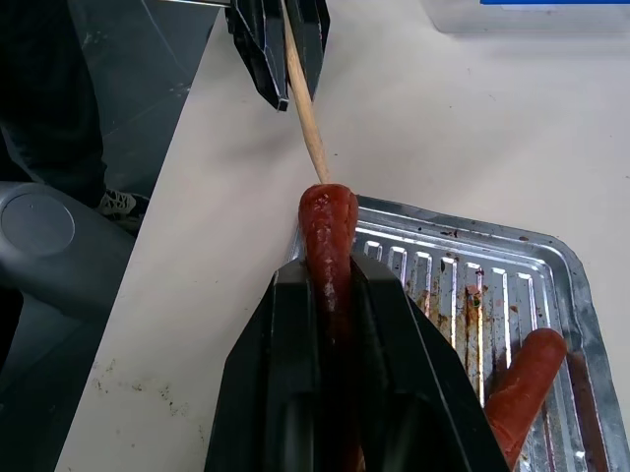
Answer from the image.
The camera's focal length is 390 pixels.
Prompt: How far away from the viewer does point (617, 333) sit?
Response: About 16.5 cm from the camera.

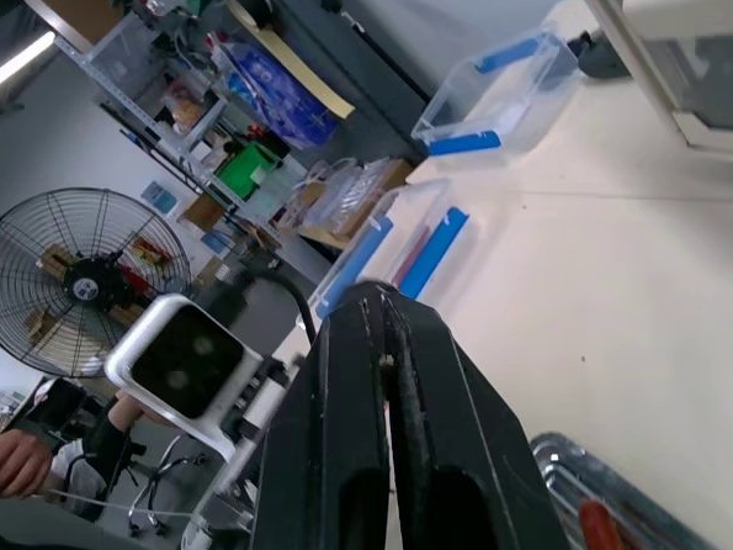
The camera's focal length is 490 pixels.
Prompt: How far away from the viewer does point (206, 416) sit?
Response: About 21.3 cm from the camera.

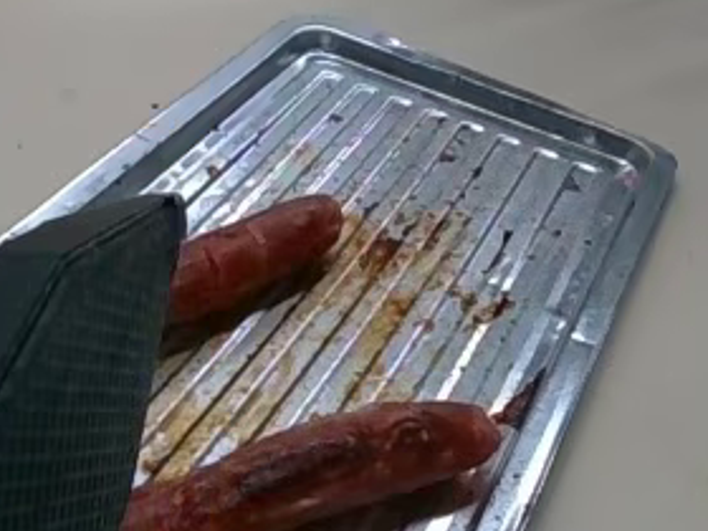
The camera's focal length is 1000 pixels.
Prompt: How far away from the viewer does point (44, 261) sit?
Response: About 7.6 cm from the camera.

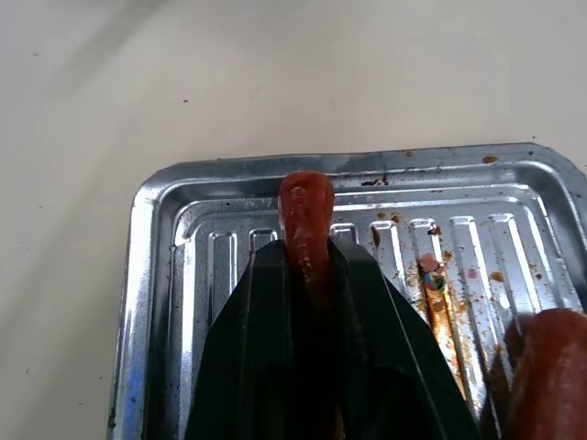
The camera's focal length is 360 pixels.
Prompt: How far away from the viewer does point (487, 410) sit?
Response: About 9.3 cm from the camera.

